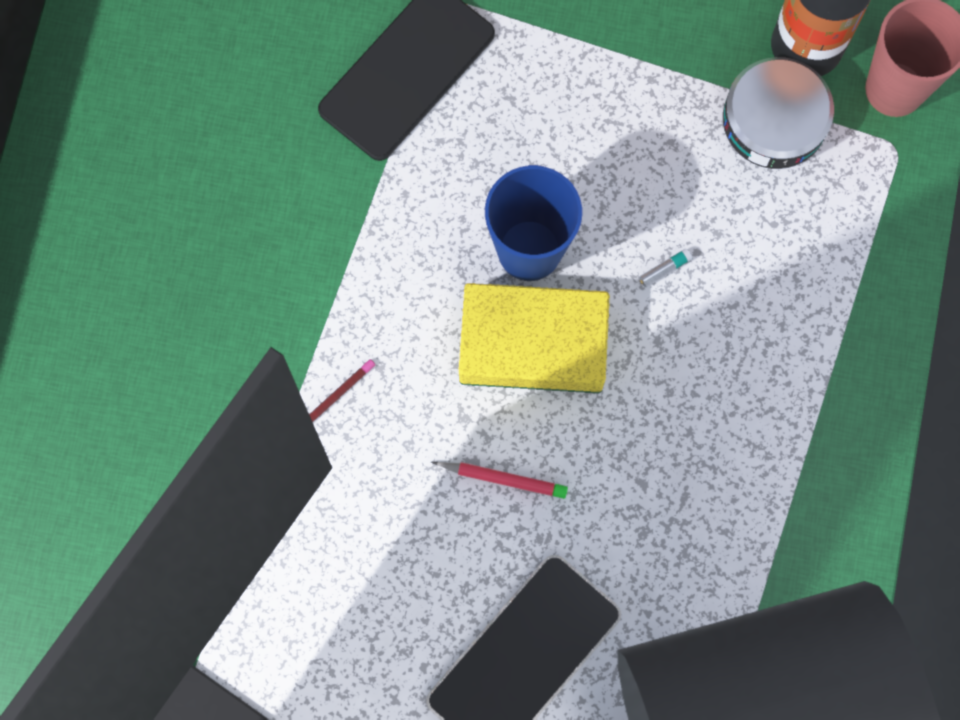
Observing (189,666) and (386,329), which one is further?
(386,329)

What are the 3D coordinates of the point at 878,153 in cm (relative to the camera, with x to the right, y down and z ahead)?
(32.1, -16.6, 148.9)

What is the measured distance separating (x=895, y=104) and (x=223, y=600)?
662mm

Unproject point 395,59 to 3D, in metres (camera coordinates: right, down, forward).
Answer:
(-0.068, -0.244, 1.497)

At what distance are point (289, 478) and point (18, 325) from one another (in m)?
0.383

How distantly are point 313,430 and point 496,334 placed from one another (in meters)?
0.292

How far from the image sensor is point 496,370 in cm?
140.7

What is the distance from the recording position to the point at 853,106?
149.9 centimetres

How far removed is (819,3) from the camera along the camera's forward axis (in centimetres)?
137.3

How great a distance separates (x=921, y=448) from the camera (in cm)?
210.8

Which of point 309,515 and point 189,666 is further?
point 309,515

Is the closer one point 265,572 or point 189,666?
point 189,666

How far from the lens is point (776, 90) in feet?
4.801

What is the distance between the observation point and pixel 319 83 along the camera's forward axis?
1.502 meters

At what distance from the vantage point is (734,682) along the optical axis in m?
0.775

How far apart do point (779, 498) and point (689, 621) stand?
11.9 cm

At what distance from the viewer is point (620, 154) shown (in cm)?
148.8
